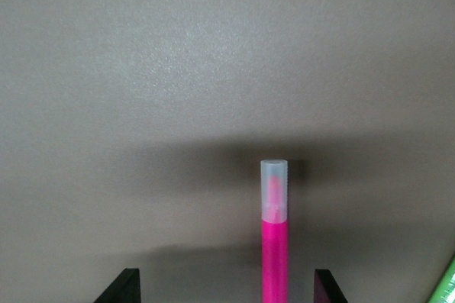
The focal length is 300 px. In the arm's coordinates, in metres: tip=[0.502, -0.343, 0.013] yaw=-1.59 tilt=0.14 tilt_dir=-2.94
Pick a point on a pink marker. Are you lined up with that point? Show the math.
Pink marker: pixel (273, 268)
Going straight down, the gripper lands at: (229, 257)
Error right in the image ~ 0.026 m
Error up in the image ~ -0.002 m
Image right, in the arm's axes = (cos(yaw), sin(yaw)) = (cos(-1.59), sin(-1.59)) = (-0.019, -1.000)
Image up, in the arm's axes = (-sin(yaw), cos(yaw)) = (1.000, -0.019)
Move = error right * image right + error up * image up = 0.026 * (-0.019, -1.000) + (-0.002) * (1.000, -0.019) = (-0.002, -0.026) m
New position = tip + move = (0.502, -0.343) + (-0.002, -0.026) = (0.500, -0.369) m
Distance to move = sqrt((-0.002)**2 + (-0.026)**2) = 0.026 m
Lined up (within 0.02 m)? 0.026 >= 0.02, so no
